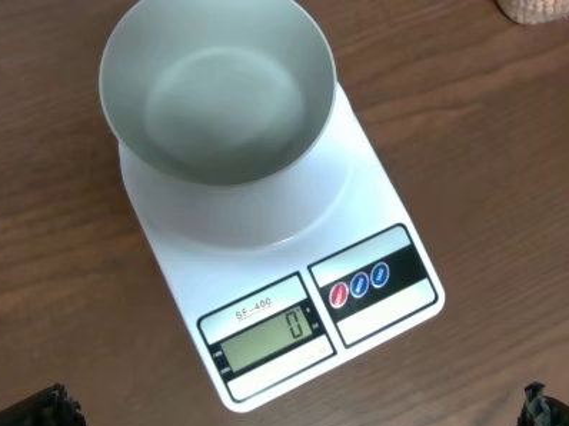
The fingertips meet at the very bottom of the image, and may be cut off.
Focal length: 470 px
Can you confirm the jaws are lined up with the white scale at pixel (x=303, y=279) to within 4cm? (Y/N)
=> N.
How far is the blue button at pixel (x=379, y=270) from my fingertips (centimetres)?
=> 20.2
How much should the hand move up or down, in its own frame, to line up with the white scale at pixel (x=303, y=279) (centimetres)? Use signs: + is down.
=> 6.4
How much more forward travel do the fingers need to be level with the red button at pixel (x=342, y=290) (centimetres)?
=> 17.7
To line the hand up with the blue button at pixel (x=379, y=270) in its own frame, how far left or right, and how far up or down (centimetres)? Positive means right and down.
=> [4.8, 6.2]
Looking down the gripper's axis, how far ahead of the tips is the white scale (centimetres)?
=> 17.7
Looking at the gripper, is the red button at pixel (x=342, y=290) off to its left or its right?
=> right
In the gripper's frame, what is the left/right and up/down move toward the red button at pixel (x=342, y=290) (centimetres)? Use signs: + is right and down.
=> [2.5, 7.1]
